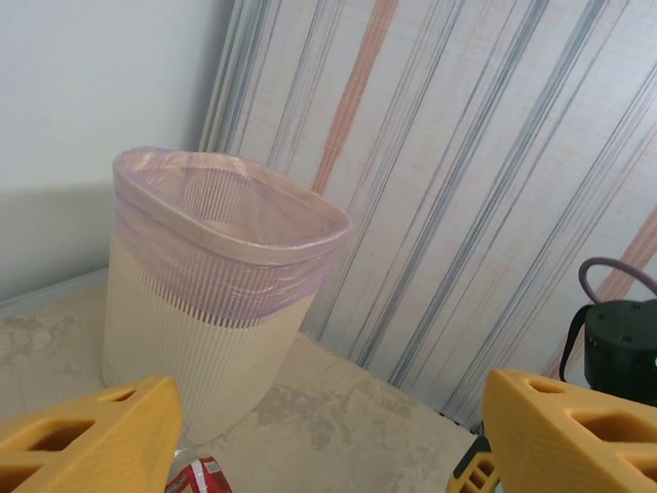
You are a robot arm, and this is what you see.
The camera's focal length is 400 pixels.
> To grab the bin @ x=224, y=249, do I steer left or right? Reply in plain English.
To reach the bin @ x=224, y=249, the hand has to go left.
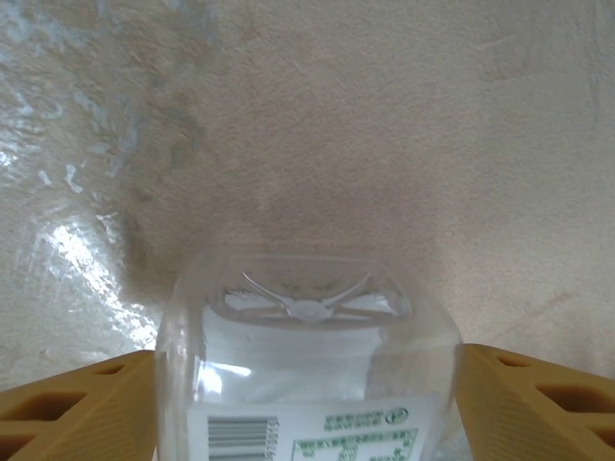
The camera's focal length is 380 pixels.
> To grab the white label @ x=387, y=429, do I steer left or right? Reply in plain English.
To reach the white label @ x=387, y=429, the hand has to go right.
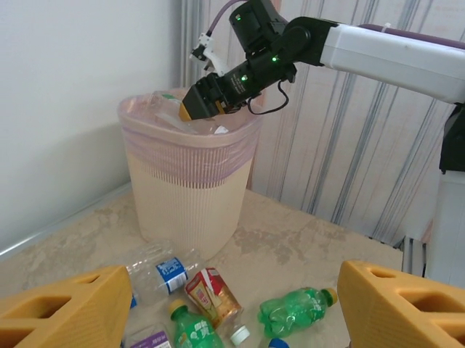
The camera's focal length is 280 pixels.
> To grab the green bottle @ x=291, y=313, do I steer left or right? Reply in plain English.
To reach the green bottle @ x=291, y=313, the hand has to go right.
